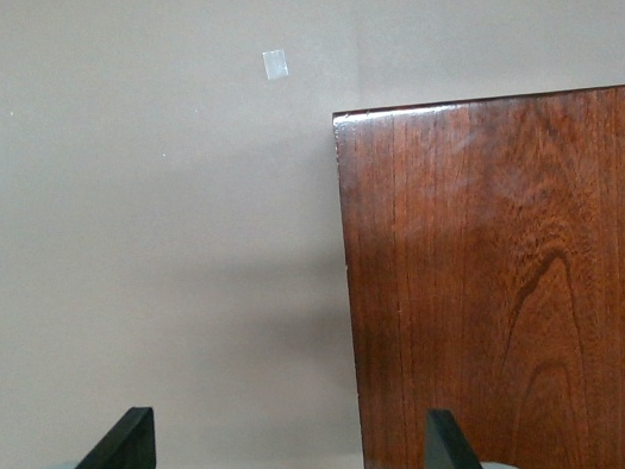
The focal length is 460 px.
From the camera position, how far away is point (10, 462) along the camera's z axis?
0.63 m

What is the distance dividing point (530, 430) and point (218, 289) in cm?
37.2

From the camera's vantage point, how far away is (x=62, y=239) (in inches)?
22.61

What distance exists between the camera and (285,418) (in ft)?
1.97

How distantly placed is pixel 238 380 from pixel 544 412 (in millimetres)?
369

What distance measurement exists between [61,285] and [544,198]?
0.56 metres

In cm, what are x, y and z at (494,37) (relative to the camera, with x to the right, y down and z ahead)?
(20.3, -21.9, 51.1)

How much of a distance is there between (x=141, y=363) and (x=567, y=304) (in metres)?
0.50

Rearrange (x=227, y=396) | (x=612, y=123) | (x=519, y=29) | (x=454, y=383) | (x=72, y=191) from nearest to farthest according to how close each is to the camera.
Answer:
(x=612, y=123), (x=454, y=383), (x=519, y=29), (x=72, y=191), (x=227, y=396)

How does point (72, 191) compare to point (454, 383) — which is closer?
point (454, 383)

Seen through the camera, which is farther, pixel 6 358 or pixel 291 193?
pixel 6 358

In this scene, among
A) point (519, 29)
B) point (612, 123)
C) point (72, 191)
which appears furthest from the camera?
point (72, 191)

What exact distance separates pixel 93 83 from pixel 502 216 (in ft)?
1.55

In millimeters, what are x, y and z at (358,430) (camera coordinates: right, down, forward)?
(61, 258, 598)

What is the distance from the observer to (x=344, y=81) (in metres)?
0.53

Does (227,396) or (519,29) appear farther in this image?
(227,396)

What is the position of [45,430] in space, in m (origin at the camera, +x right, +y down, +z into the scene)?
(-0.361, 0.266, 0.620)

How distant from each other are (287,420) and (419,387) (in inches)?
11.60

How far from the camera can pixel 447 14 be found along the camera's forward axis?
1.674 feet

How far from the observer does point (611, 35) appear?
1.656 ft

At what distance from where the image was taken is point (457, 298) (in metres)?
0.35

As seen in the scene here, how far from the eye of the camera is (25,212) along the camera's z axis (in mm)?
570

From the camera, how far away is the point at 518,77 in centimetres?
51.7
